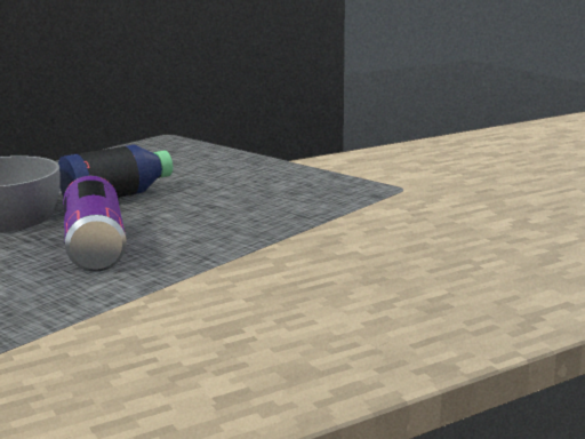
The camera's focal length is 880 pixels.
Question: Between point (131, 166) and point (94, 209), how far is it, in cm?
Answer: 18.9

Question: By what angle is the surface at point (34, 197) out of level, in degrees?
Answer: 83

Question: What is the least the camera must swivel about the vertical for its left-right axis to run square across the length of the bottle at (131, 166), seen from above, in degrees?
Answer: 54

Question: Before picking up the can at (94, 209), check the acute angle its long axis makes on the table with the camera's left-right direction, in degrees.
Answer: 76

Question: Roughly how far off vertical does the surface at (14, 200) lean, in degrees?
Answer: 6

